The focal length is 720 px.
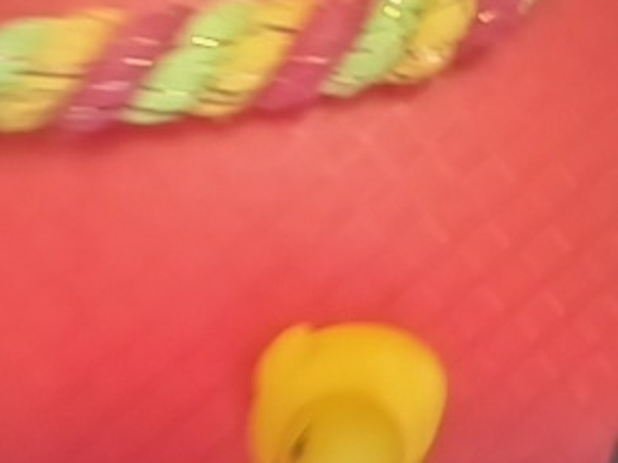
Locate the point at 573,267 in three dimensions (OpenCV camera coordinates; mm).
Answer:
(49, 7, 131)

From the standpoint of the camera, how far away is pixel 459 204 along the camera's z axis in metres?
0.129

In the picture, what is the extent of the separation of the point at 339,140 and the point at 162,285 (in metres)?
0.040

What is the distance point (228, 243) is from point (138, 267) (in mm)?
16

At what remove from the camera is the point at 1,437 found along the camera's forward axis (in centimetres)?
12.8

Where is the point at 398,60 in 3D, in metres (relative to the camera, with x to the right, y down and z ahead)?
(0.014, -0.028, 0.116)

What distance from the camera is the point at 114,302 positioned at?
0.415 feet

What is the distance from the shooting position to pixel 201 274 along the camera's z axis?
127 millimetres

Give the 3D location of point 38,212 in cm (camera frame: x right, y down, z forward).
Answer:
(-4.6, -0.3, 12.4)

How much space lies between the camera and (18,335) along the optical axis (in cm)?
12.6

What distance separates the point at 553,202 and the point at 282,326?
5.4 cm

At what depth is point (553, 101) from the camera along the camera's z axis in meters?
0.128

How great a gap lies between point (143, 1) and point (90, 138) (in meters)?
0.025

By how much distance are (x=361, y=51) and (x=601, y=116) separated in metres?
0.048

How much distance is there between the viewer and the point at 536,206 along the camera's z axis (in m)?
0.129

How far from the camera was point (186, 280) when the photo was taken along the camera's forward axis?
0.127 meters

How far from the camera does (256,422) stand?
0.396 feet

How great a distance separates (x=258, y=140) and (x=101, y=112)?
0.088ft
